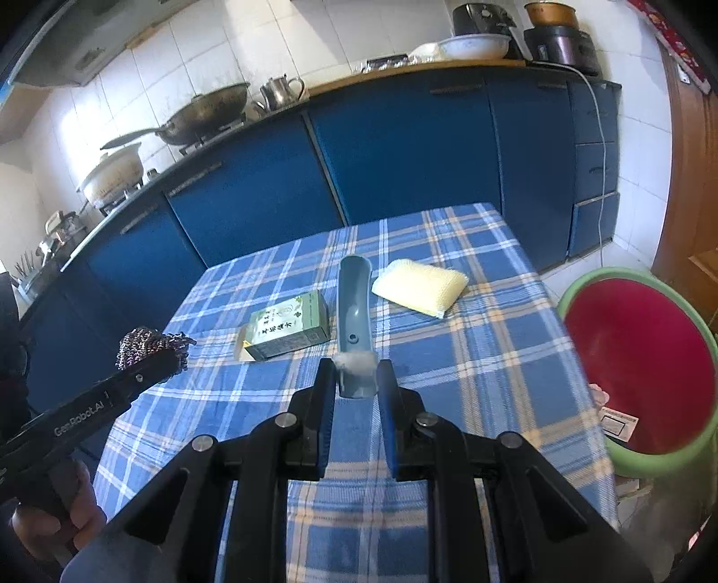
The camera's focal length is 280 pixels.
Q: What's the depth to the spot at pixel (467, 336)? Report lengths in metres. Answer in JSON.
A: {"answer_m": 0.218}
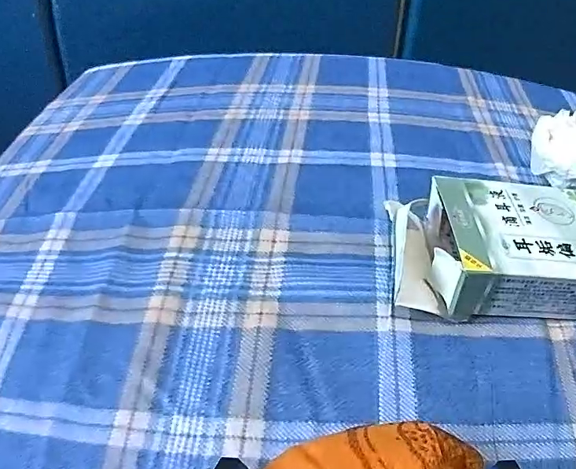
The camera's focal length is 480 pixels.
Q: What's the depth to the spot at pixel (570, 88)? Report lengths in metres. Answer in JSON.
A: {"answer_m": 0.601}
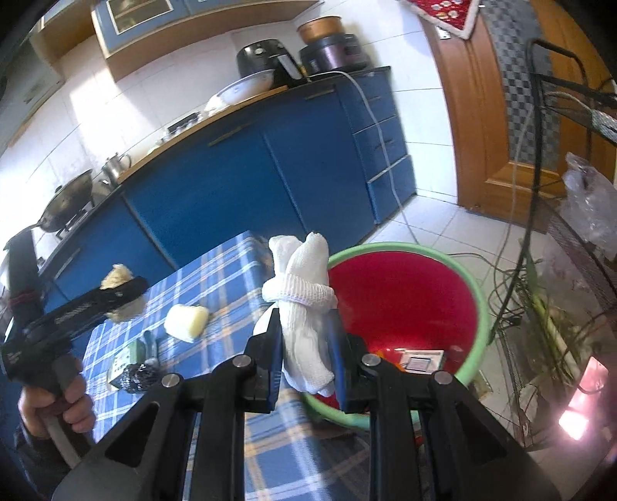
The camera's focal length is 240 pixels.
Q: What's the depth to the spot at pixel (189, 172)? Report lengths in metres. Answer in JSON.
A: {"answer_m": 0.602}
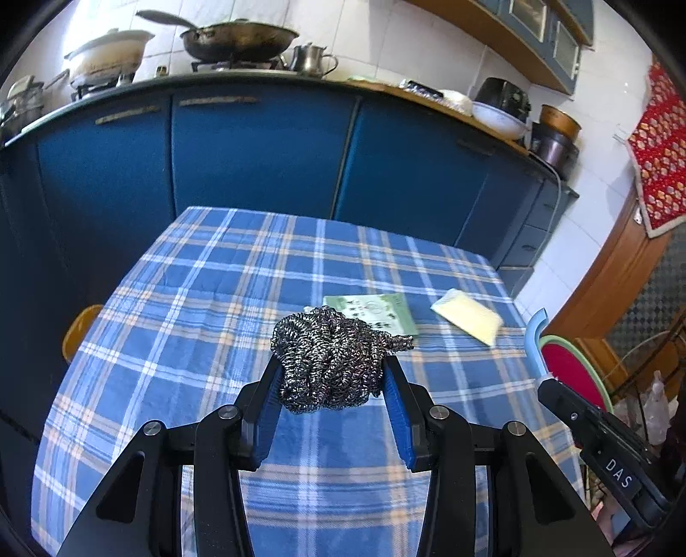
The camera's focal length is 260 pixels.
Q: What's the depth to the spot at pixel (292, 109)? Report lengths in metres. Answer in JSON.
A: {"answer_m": 0.428}
